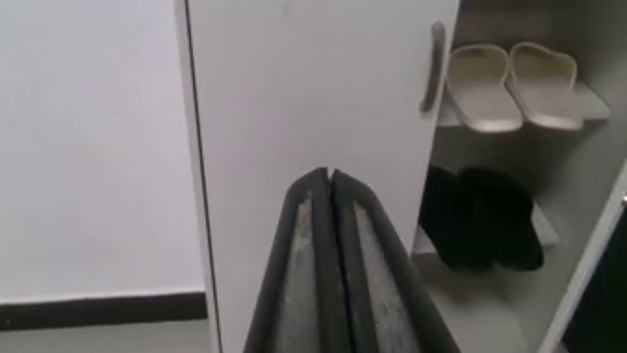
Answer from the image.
Q1. Camera distance of point (x=479, y=90) in centimetres? Format: JSON
A1. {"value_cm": 72.5}

Q2. how far away is point (x=255, y=0) from point (x=243, y=251)
Report lengths in centimetres. Format: JSON
A2. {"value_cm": 28.6}

Q3. Distance of point (x=457, y=242) from the lens in centimetres? Format: JSON
A3. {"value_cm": 82.7}

